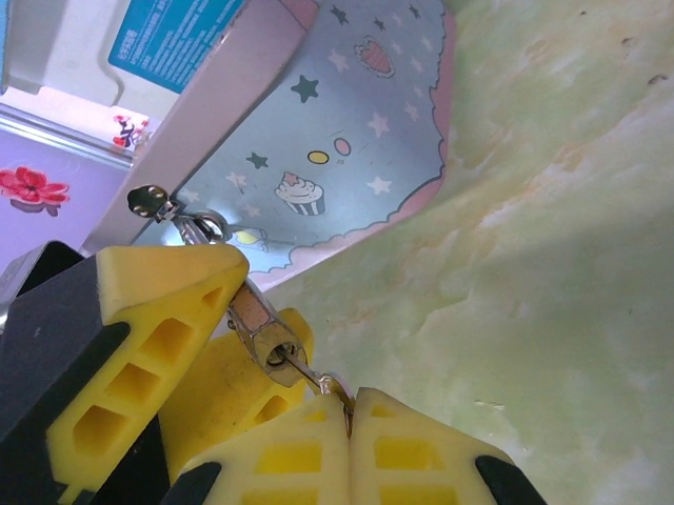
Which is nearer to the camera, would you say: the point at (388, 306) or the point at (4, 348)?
the point at (4, 348)
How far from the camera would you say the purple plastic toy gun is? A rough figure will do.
purple plastic toy gun not found
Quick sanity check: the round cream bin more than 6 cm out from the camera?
not in frame
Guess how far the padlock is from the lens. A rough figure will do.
about 10 cm
